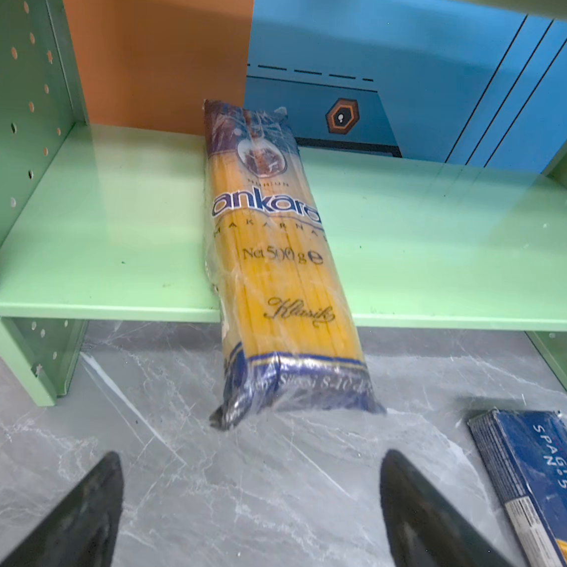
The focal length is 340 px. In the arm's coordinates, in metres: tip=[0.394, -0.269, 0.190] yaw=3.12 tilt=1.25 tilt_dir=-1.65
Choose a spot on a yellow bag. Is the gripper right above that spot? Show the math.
Yellow bag: at (289, 336)
Spot straight below the gripper: (202, 565)
Error right in the image ≈ 0.018 m
Error up in the image ≈ 0.052 m
Image right, in the arm's axes = (cos(yaw), sin(yaw)) = (cos(3.12), sin(3.12)) = (-1.000, 0.022)
Image up, in the arm's axes = (-sin(yaw), cos(yaw)) = (-0.022, -1.000)
Move = error right * image right + error up * image up = 0.018 * (-1.000, 0.022) + 0.052 * (-0.022, -1.000) = (-0.019, -0.052) m
Goal = tip + move = (0.394, -0.269) + (-0.019, -0.052) = (0.375, -0.321) m
Length of the move = sqrt((-0.019)^2 + (-0.052)^2) = 0.055 m
Lined up (within 0.02 m)? 0.055 >= 0.02, so no
